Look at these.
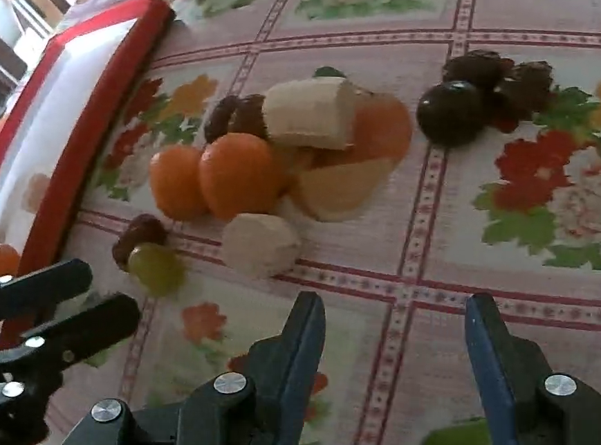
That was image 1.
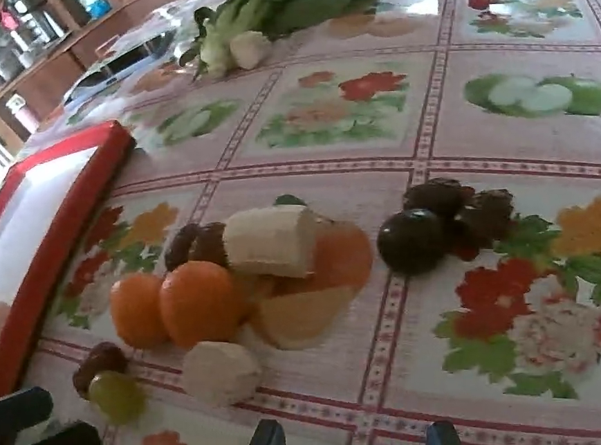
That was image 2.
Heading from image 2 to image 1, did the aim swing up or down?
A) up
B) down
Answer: B) down
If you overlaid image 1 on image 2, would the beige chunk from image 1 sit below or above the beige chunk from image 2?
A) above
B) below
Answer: A) above
